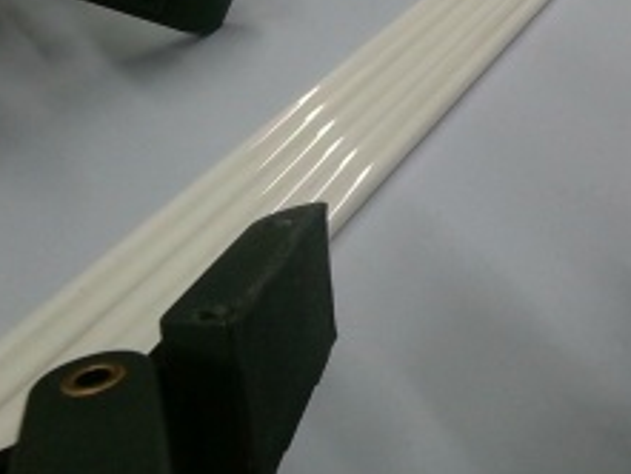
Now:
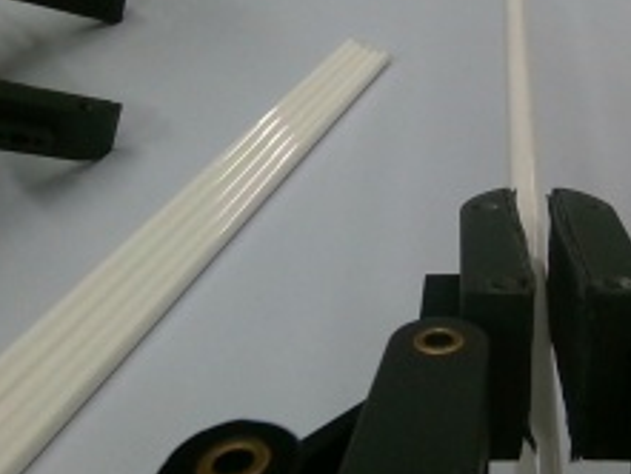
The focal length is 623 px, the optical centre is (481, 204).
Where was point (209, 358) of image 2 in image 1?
[383, 285]
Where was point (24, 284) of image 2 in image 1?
[120, 175]
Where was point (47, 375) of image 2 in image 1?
[163, 289]
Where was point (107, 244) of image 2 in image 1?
[227, 135]
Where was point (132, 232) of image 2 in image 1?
[260, 124]
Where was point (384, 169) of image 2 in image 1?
[590, 74]
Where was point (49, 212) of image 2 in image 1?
[147, 92]
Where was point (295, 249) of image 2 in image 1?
[485, 160]
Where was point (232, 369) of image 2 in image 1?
[417, 302]
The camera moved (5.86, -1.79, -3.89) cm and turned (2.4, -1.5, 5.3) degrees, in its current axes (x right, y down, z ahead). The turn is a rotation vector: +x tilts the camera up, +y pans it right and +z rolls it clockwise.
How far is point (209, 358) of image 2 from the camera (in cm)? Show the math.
Same point in image 1: (383, 285)
Lens distortion: small
Without the rotation = (383, 285) rotated by (-2.4, 1.5, -5.3) degrees = (408, 319)
Shift in x = 408 - 209 = 199 px
Pixels from centre = 408 - 481 = -73 px
Depth = (focal length * move right - pixels from centre * move ahead) / shift = (623 * 5.86 - (-73) * (-3.89)) / 199 = (3650.78 - 283.97) / 199 = 3366.81 / 199 = 16.9 cm
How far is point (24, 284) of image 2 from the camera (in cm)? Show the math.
Same point in image 1: (120, 175)
Lens distortion: small
Without the rotation = (120, 175) rotated by (-2.4, 1.5, -5.3) degrees = (142, 234)
Shift in x = 142 - 24 = 118 px
Pixels from centre = 142 - 481 = -339 px
Depth = (focal length * move right - pixels from centre * move ahead) / shift = (623 * 5.86 - (-339) * (-3.89)) / 118 = (3650.78 - 1318.71) / 118 = 2332.07 / 118 = 19.8 cm
